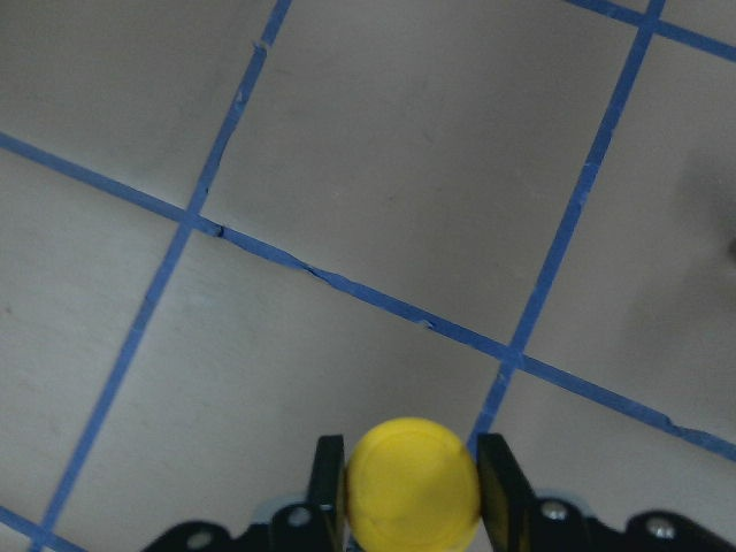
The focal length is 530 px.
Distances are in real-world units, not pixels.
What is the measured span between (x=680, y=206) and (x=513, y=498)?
299 millimetres

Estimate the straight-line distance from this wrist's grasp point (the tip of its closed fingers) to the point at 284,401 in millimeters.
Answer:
214

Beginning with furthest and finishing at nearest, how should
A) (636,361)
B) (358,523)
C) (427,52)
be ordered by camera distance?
(427,52) → (636,361) → (358,523)

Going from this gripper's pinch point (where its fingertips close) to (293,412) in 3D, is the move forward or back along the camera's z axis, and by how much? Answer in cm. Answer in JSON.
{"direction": "forward", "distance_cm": 19.9}

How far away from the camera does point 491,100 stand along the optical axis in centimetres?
36.1

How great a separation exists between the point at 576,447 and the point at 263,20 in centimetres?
35.9

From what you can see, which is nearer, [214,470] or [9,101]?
[214,470]

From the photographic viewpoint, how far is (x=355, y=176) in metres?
0.36

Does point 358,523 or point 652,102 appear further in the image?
point 652,102

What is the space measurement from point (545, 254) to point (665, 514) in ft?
0.85

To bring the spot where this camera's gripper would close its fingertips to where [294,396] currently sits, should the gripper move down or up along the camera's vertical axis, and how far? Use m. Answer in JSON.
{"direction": "down", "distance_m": 0.023}

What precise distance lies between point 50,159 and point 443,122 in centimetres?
28.2

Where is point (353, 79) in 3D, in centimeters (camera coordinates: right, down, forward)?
(-1.2, -13.6, 36.9)

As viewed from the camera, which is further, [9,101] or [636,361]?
[9,101]

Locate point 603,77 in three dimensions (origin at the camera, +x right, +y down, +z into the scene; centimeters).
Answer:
(15.5, -13.3, 35.6)

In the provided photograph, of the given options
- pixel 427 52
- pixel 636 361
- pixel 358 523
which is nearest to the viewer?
pixel 358 523

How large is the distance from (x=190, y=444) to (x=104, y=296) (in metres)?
0.12

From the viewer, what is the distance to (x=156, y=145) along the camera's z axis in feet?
1.24

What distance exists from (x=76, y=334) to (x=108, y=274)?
0.05 metres

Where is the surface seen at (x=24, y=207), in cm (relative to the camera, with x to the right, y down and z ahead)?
(-24.9, -4.9, 38.3)

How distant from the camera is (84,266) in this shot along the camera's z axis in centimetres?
37.7

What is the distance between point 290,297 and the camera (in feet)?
1.20

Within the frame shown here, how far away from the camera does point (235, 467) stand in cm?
36.0

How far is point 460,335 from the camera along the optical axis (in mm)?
354

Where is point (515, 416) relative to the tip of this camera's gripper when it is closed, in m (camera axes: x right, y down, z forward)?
(0.083, 0.034, 0.188)

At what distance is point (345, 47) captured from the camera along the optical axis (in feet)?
1.22

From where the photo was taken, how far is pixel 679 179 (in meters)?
0.35
